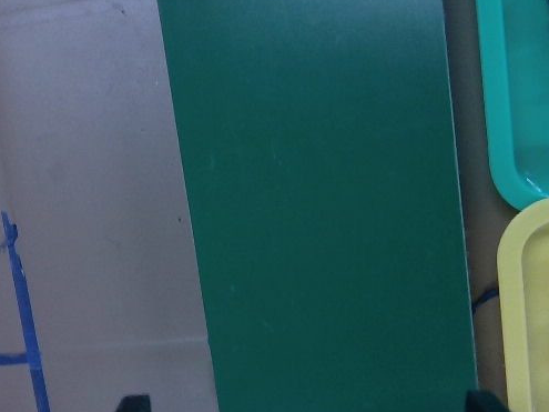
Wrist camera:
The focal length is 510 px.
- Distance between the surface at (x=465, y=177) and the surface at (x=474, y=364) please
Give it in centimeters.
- Approx. 12 cm
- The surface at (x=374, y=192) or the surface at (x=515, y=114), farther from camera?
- The surface at (x=515, y=114)
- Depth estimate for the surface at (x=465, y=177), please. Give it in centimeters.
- Approx. 34 cm
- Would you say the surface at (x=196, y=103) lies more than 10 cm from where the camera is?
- Yes
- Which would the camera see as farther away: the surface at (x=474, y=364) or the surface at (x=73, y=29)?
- The surface at (x=73, y=29)
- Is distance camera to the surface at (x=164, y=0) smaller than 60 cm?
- Yes
